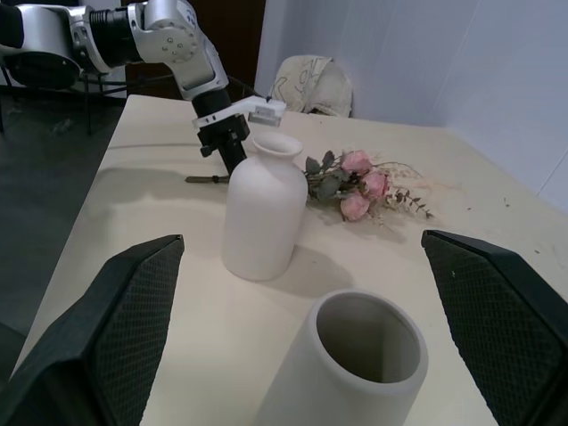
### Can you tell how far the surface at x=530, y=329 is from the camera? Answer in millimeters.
63 millimeters

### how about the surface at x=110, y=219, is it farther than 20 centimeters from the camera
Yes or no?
yes

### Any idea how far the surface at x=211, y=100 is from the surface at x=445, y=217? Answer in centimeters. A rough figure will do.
38 centimeters

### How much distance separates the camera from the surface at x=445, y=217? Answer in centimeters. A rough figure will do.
54 centimeters

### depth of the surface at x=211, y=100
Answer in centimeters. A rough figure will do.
41 centimeters

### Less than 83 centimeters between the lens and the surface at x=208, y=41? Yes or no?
yes

